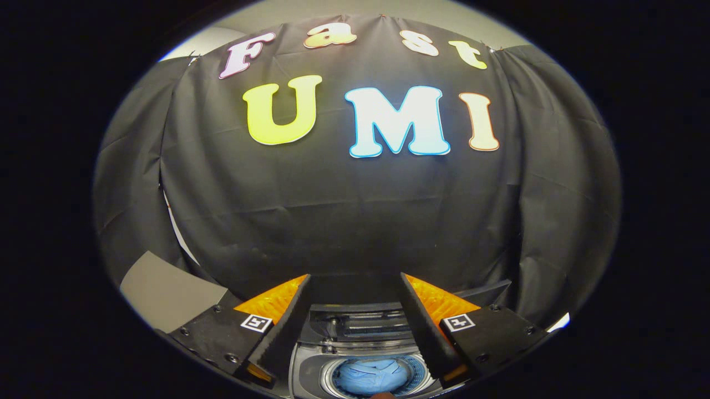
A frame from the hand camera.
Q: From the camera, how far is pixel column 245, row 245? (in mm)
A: 642 mm
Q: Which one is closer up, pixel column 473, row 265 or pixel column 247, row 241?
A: pixel column 247, row 241
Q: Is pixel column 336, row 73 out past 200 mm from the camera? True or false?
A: true
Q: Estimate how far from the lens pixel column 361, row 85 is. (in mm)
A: 512 mm
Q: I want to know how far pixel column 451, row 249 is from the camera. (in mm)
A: 698 mm
